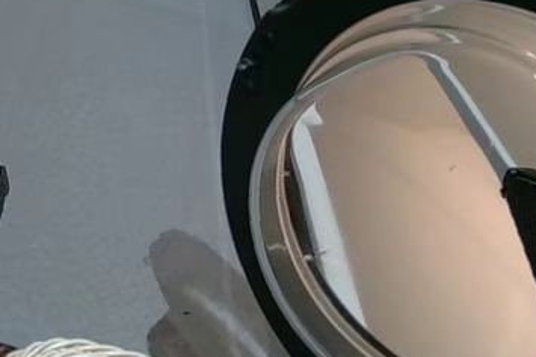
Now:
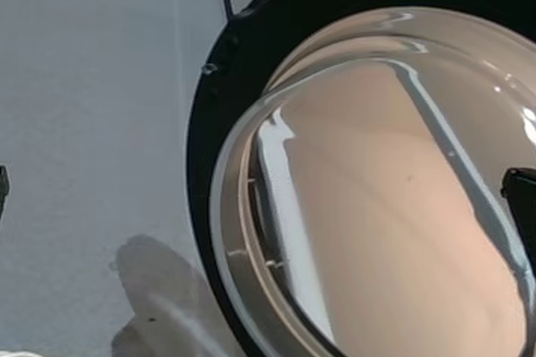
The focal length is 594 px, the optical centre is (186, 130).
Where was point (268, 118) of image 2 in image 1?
[303, 113]
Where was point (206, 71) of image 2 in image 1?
[241, 66]
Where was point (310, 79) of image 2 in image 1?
[347, 72]
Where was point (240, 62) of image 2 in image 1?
[275, 57]
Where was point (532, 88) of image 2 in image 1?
out of view
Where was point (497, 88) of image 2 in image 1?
out of view
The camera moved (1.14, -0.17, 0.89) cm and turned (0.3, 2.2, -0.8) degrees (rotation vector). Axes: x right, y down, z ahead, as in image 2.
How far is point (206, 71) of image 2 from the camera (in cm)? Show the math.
Same point in image 1: (241, 66)
Lens distortion: small
Corrected for the turn = (241, 66) rotated by (-0.3, -2.2, 0.8) degrees = (219, 70)
Shift in x = 219 - 206 = 13 px
Pixels from centre = 219 - 186 = 33 px
Depth = (focal length * move right - pixels from centre * move ahead) / shift = (594 * 1.14 - 33 * 0.89) / 13 = (677.16 - 29.37) / 13 = 647.79 / 13 = 49.8 cm
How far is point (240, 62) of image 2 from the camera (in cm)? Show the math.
Same point in image 1: (275, 57)
Lens distortion: small
Corrected for the turn = (275, 57) rotated by (-0.3, -2.2, 0.8) degrees = (253, 62)
Shift in x = 253 - 240 = 13 px
Pixels from centre = 253 - 186 = 67 px
Depth = (focal length * move right - pixels from centre * move ahead) / shift = (594 * 1.14 - 67 * 0.89) / 13 = (677.16 - 59.63) / 13 = 617.53 / 13 = 47.5 cm
